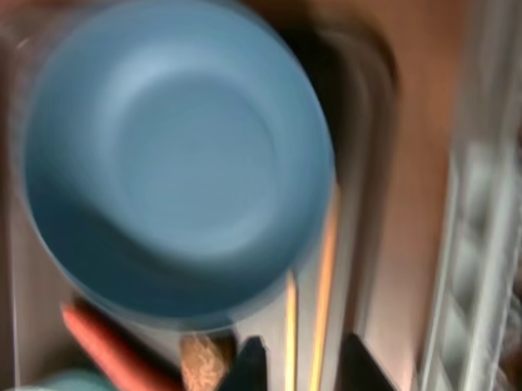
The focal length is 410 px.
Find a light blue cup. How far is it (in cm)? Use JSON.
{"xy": [178, 173], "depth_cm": 29.3}
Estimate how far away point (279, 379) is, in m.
0.309
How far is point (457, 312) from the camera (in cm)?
21.4
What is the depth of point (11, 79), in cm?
30.1
